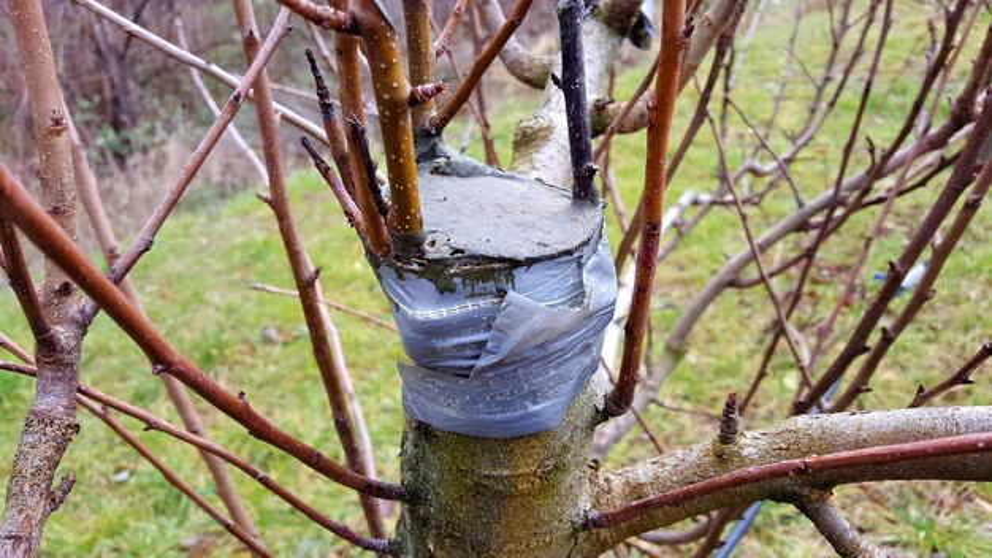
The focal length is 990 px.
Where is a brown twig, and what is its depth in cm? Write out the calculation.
Position in the image: (197, 159)
Endpoints: (89, 317), (289, 13)
Span in pixels = √((289 - 89)² + (317 - 13)²) = 364 px
Actual span ≈ 18.2 cm
Distance = focal length · actual span / span in pixels = 990 · 18.2 / 364 = 49.5 cm
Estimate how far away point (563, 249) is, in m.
0.453
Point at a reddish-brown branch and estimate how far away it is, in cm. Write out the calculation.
Position in the image: (758, 260)
Endpoints: (707, 118), (808, 384)
Span in pixels = √((808 - 707)² + (384 - 118)²) = 285 px
Actual span ≈ 24.2 cm
Distance = focal length · actual span / span in pixels = 990 · 24.2 / 285 = 84.1 cm
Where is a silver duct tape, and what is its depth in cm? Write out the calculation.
Position in the image: (503, 341)
Endpoints: (404, 379), (614, 297)
Span in pixels = √((614 - 404)² + (379 - 297)²) = 225 px
Actual span ≈ 10.3 cm
Distance = focal length · actual span / span in pixels = 990 · 10.3 / 225 = 45.3 cm
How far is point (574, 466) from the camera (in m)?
0.506
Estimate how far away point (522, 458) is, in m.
0.484
